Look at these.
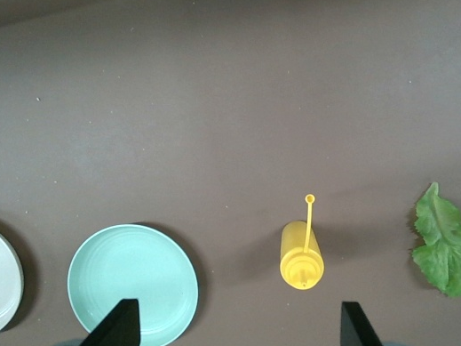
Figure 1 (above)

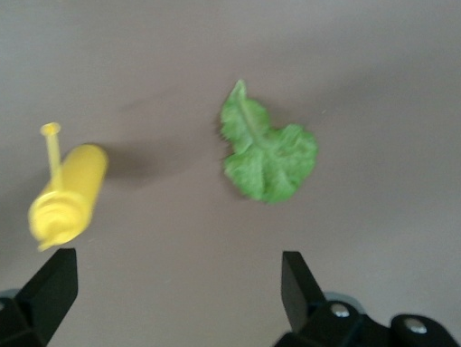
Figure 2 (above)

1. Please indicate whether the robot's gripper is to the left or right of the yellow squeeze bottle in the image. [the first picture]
left
